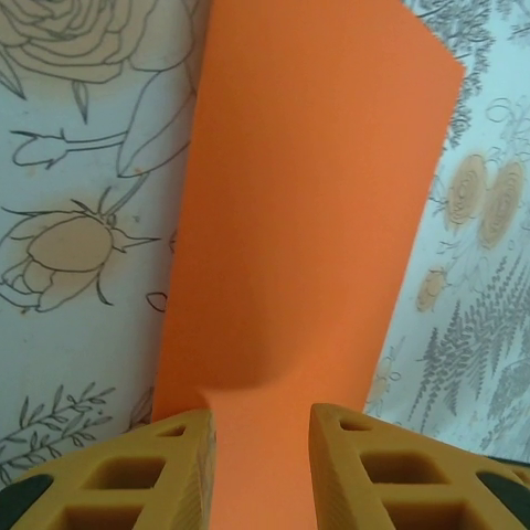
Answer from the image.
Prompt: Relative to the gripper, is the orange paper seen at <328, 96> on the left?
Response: no

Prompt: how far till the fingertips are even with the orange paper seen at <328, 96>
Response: 0.031 metres or so.

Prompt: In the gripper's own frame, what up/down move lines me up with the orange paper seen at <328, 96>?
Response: It's 0.064 metres up.

